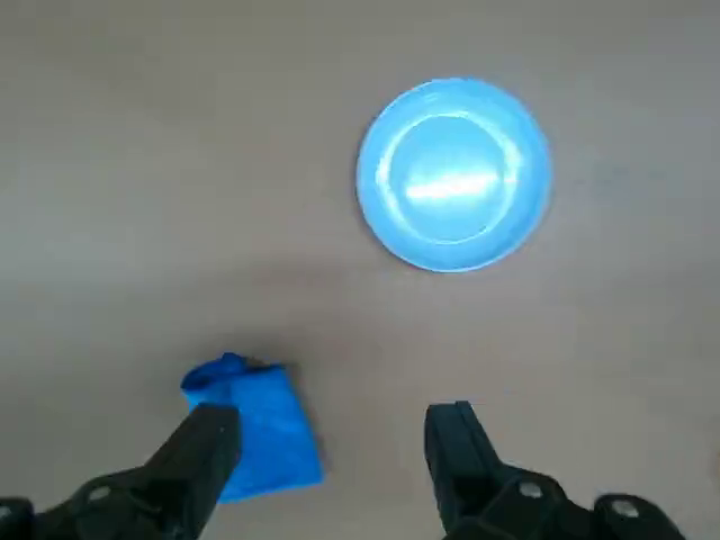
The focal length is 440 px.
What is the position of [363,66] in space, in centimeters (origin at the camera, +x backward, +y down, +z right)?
(-46.5, -22.3, 0.0)

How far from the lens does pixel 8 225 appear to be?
0.480 meters

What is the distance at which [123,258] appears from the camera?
1.586 ft

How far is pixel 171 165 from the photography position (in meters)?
0.474

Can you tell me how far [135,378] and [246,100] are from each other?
1.107ft

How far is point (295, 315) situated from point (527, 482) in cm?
41.2

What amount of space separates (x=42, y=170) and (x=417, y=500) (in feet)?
1.861

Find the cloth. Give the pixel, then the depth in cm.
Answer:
(257, 433), 47.9 cm

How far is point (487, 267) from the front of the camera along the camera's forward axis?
0.485 m

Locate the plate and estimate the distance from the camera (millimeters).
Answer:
(453, 173), 468 millimeters

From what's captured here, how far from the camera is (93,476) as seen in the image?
0.508 meters

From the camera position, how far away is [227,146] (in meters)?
0.472

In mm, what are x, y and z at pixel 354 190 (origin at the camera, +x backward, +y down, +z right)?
(-477, -92, -9)

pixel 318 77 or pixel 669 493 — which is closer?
pixel 318 77

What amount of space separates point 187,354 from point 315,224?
209 millimetres

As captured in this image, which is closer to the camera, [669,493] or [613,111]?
[613,111]

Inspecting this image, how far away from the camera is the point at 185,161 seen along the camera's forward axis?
1.554 ft

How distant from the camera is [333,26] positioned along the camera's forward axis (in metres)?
0.461
